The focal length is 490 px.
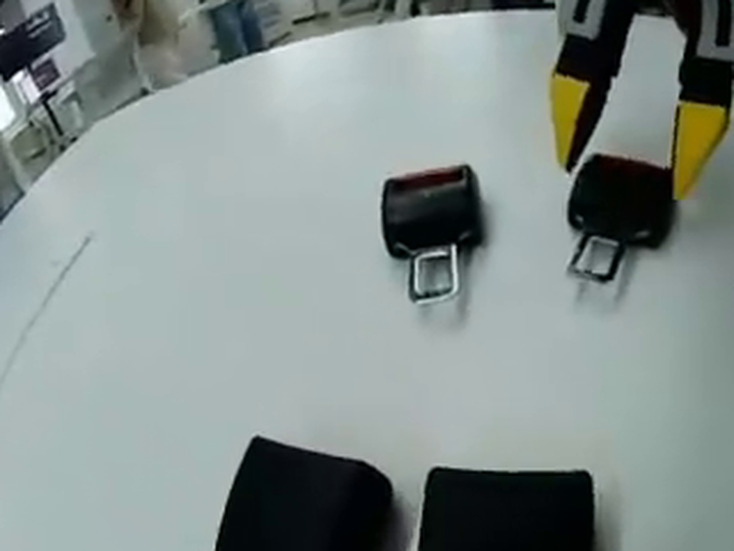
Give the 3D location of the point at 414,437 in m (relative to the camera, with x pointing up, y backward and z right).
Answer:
(-0.062, -0.180, 0.017)

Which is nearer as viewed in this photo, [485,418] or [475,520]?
[475,520]

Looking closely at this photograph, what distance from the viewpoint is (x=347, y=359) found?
0.217 m

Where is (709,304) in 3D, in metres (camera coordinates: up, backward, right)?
(-0.007, -0.177, 0.150)

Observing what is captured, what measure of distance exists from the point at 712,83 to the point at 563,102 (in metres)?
0.074

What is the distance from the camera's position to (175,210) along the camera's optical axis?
1.259ft

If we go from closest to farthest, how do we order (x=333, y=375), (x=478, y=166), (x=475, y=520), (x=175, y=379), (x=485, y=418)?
(x=475, y=520), (x=485, y=418), (x=333, y=375), (x=175, y=379), (x=478, y=166)

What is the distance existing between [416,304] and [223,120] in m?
0.375

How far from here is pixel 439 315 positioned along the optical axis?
0.218 meters

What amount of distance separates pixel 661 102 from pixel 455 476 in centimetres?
32.1

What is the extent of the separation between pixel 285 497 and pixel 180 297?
184mm

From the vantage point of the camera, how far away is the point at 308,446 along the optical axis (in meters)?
0.192

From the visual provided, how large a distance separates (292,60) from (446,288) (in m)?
0.477

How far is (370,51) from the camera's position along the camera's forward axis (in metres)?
0.515

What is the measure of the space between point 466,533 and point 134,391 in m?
0.212

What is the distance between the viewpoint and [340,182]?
1.056ft

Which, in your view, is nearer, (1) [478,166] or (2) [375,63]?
(1) [478,166]

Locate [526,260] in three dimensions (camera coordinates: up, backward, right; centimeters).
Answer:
(0.8, -22.5, 7.6)

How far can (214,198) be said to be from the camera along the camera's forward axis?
1.211ft

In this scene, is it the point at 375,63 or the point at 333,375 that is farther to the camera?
the point at 375,63

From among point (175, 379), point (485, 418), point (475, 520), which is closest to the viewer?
point (475, 520)

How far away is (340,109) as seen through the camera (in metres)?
0.413

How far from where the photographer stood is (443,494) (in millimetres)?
131
